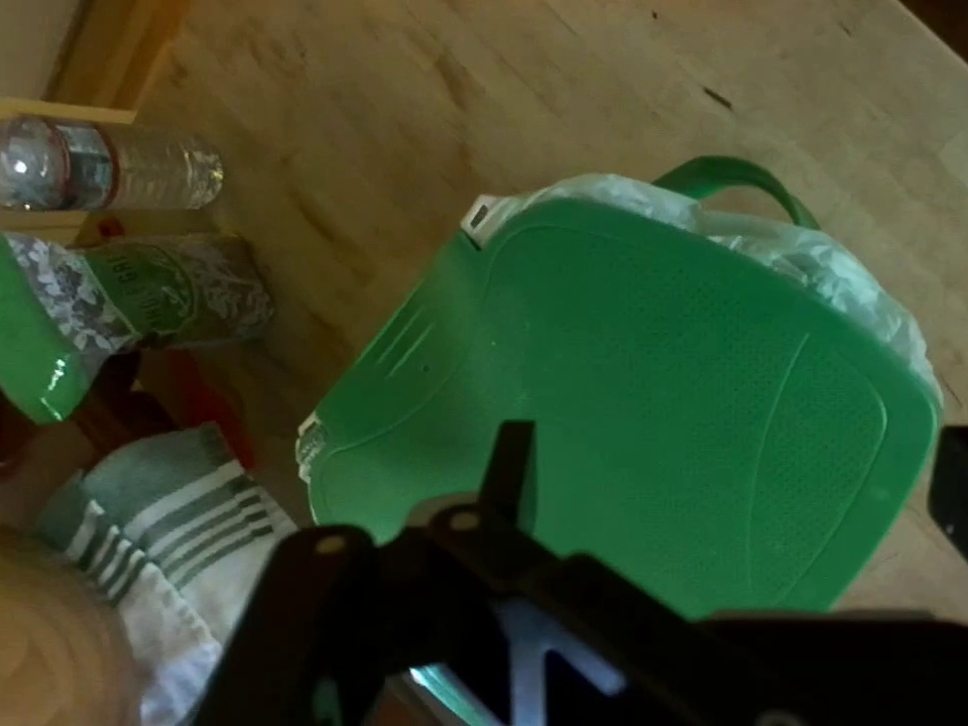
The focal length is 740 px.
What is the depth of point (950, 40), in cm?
118.8
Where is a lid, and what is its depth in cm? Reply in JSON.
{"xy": [732, 416], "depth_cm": 26.9}
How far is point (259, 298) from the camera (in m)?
0.607
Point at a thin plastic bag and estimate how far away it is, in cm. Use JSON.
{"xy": [791, 248], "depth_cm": 26.6}
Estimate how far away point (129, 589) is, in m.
0.480
